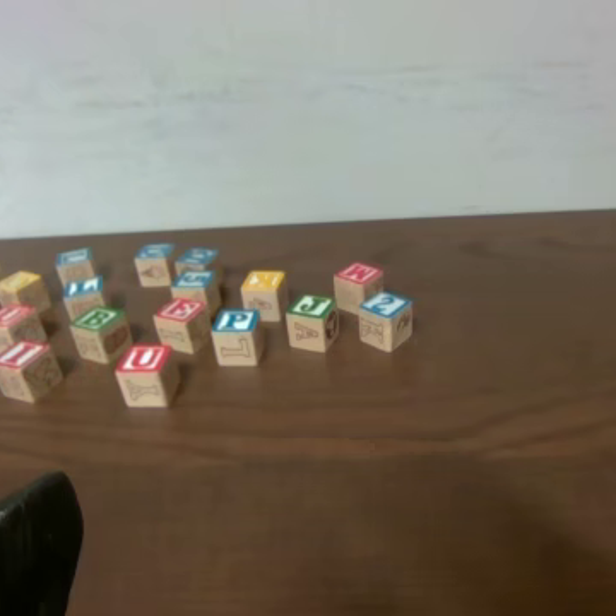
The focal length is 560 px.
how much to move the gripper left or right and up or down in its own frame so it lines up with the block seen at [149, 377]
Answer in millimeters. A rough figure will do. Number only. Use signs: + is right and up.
-127, -121
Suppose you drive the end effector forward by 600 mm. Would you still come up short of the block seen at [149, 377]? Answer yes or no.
No
